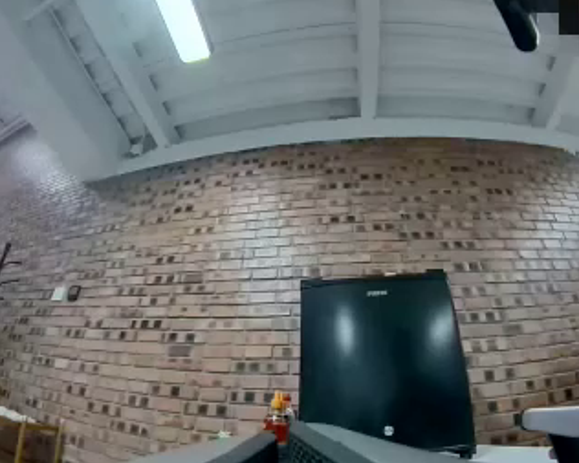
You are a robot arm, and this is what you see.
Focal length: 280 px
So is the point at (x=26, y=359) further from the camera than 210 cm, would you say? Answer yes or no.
No
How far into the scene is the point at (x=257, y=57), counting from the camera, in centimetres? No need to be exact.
182 cm from the camera.
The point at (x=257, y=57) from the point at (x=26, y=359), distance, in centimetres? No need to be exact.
It comes to 241 cm.
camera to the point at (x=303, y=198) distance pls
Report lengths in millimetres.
About 1530 mm from the camera.
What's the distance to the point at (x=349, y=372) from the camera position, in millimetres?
592 mm from the camera.
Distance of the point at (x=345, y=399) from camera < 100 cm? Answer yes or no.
Yes
